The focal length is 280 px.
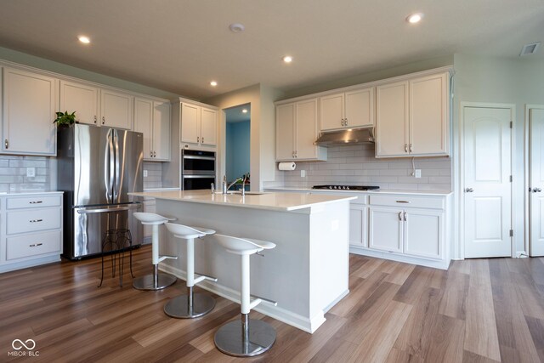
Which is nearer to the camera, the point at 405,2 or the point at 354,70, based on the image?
the point at 405,2

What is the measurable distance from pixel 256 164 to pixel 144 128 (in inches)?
76.5

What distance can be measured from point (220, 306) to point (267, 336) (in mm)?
619

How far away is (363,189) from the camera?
3.95 metres

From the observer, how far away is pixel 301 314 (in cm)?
204

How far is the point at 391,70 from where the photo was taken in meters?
4.05

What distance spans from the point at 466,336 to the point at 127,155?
4.28 meters

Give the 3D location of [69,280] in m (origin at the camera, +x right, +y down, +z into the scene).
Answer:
(-2.11, 1.04, 2.88)

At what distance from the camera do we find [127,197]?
4.03 m

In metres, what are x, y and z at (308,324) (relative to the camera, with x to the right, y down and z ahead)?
(0.26, 1.03, 1.99)

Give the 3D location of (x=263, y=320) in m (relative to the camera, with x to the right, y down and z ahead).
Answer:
(-0.06, 1.07, 2.13)

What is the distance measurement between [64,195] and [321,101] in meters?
3.94

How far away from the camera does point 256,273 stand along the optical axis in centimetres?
232

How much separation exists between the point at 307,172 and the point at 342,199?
8.69 feet

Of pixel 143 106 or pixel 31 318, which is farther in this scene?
pixel 143 106

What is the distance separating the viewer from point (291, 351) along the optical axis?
5.74ft

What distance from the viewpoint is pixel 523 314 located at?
7.22 ft

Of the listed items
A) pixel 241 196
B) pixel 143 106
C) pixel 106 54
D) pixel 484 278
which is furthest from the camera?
pixel 143 106

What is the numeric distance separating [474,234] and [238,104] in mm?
4181

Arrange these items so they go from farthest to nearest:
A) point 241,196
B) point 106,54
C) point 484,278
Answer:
1. point 106,54
2. point 484,278
3. point 241,196

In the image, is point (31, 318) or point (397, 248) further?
point (397, 248)

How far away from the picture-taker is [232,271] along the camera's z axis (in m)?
2.52

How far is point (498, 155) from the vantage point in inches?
147
